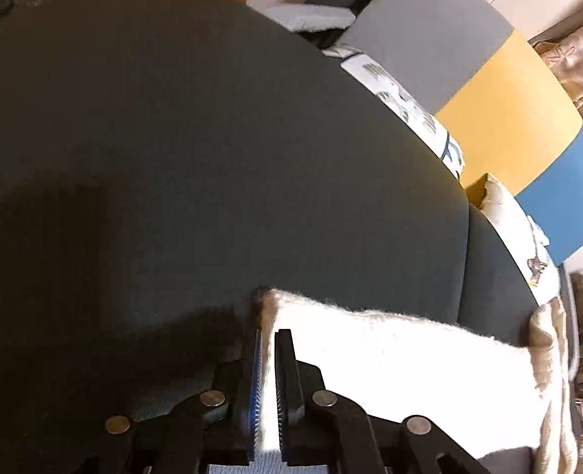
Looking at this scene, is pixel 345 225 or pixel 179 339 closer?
pixel 179 339

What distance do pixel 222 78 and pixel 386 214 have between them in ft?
0.649

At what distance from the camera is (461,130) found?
0.803 meters

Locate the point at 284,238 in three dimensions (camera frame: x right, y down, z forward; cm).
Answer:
(-0.4, 0.1, 20.2)

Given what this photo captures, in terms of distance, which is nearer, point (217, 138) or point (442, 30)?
point (217, 138)

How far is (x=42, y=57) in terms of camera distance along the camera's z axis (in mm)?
169

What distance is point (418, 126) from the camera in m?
0.662

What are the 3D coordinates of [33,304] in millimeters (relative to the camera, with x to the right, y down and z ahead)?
(-125, 31, 108)

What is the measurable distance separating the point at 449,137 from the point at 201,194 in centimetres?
80.1

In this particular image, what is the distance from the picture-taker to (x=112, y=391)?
111 millimetres

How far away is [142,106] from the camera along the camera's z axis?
0.198m

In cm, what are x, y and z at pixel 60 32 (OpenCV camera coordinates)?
(-22.3, -21.2, 19.0)

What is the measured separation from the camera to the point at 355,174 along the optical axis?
280 mm

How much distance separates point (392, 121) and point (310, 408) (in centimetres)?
40.7

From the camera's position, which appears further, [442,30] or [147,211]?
[442,30]

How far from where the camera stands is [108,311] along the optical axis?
12.8cm

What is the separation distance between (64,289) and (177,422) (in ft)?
0.337

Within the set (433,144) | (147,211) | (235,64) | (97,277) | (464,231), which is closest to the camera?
(97,277)

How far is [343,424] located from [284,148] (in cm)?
21.6

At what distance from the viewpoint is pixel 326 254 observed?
21.3 centimetres

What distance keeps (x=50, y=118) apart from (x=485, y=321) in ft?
1.488

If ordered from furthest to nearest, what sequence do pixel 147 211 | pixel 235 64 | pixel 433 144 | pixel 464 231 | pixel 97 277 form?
pixel 433 144 → pixel 464 231 → pixel 235 64 → pixel 147 211 → pixel 97 277

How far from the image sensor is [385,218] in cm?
27.2
